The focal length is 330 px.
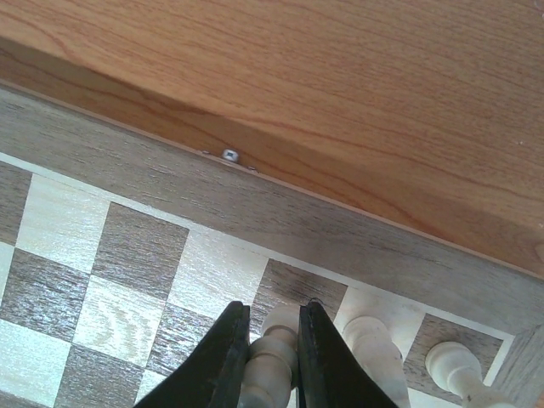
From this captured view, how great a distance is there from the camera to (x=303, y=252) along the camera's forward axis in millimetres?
120

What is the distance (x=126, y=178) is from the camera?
0.392 ft

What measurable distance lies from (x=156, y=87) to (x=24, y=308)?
0.102m

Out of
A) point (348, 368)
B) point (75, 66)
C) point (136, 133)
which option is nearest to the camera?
point (348, 368)

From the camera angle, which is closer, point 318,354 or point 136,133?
point 318,354

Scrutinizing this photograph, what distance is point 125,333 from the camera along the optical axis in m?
0.128

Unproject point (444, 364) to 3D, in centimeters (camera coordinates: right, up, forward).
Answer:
(6.0, -5.6, 11.6)

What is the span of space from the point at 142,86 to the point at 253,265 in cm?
8.8

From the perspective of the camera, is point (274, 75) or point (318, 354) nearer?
point (318, 354)

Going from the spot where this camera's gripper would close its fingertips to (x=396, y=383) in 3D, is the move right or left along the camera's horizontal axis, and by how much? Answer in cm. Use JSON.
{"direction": "right", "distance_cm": 3.4}

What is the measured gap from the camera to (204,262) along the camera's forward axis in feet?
0.402

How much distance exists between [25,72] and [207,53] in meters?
0.079

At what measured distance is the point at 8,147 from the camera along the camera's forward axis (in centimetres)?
12.0

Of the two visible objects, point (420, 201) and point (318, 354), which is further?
point (420, 201)

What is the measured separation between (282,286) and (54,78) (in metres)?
0.128

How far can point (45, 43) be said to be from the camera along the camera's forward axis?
0.452 ft

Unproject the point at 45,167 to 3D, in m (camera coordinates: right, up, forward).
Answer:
(-0.083, 0.013, 0.120)

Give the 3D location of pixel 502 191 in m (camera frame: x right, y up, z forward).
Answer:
(0.097, 0.005, 0.138)

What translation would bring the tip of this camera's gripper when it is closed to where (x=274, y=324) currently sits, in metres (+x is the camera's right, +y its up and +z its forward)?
(0.000, -0.002, 0.004)

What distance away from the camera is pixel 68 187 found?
0.397 feet

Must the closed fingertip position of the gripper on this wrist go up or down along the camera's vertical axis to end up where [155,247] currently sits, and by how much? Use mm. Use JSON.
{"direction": "up", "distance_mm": 17}

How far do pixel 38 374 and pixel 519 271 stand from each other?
18.8 cm

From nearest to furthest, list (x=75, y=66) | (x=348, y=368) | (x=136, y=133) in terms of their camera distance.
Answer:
(x=348, y=368) < (x=136, y=133) < (x=75, y=66)

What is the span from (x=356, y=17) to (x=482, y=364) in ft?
0.465

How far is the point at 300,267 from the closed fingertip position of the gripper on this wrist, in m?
0.029

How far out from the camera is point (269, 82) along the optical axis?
0.136 m

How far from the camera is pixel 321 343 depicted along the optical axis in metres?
0.069
